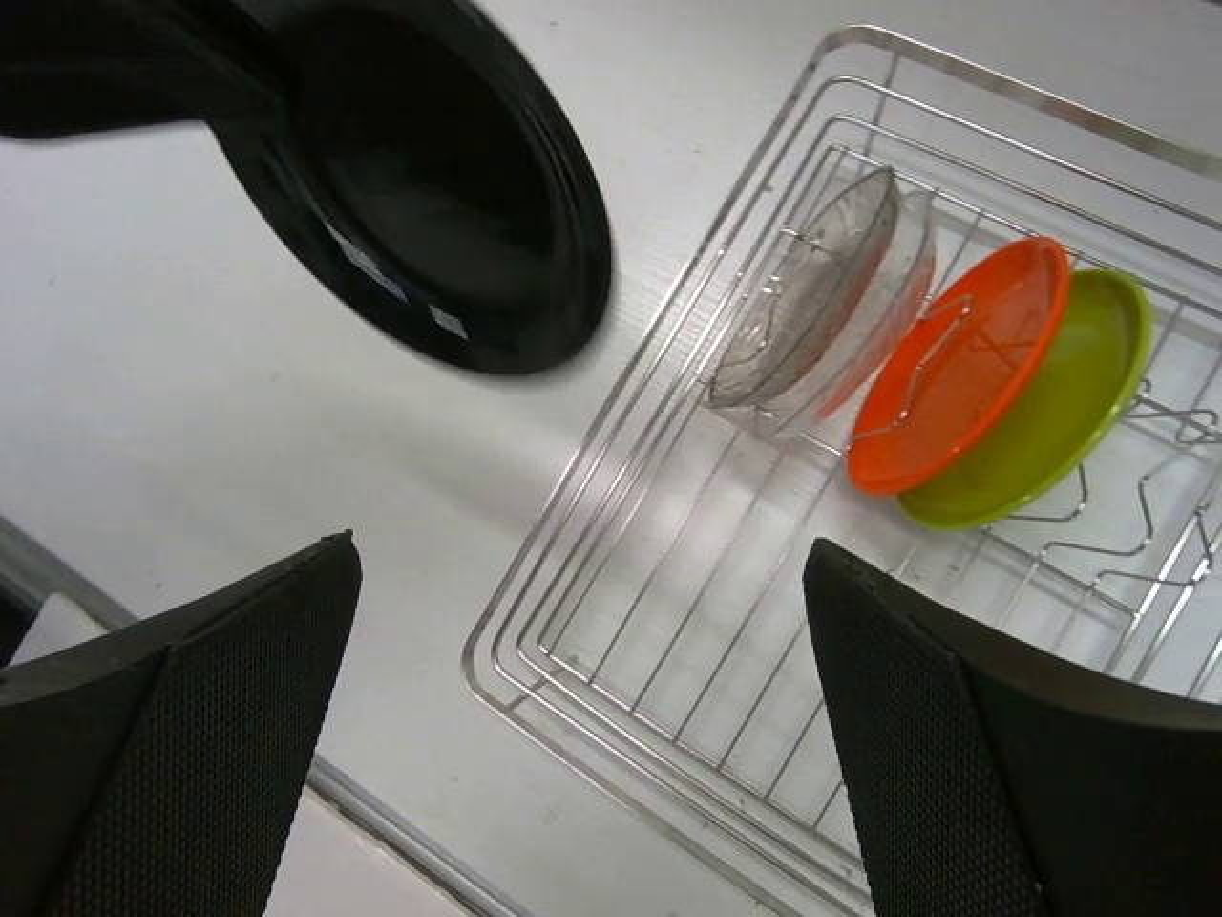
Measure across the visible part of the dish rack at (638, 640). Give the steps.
Actual size ~ 45.9 cm
Edge pixels: (721, 873), (1158, 137)
Size in pixels = sqrt((1158 - 721)**2 + (873 - 137)**2) = 856 px
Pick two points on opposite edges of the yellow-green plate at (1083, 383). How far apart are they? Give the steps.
Actual size ~ 13.2 cm
Edge pixels: (952, 529), (1140, 288)
Size in pixels = sqrt((1140 - 952)**2 + (529 - 288)**2) = 306 px
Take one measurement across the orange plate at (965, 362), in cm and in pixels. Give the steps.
Actual size ~ 14.6 cm
Edge pixels: (860, 488), (1060, 247)
Size in pixels = sqrt((1060 - 860)**2 + (488 - 247)**2) = 313 px
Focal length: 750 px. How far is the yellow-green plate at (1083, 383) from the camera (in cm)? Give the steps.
Distance = focal length * actual size / size in pixels = 750 * 13.2 / 306 = 32.4 cm
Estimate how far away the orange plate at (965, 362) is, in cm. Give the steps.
Distance = focal length * actual size / size in pixels = 750 * 14.6 / 313 = 35.0 cm
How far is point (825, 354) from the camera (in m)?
0.352
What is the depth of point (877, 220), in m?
0.346
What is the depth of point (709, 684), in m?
0.461
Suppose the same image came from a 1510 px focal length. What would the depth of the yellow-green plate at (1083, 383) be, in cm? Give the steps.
Distance = focal length * actual size / size in pixels = 1510 * 13.2 / 306 = 65.1 cm
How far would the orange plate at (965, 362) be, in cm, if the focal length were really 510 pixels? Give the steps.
Distance = focal length * actual size / size in pixels = 510 * 14.6 / 313 = 23.8 cm
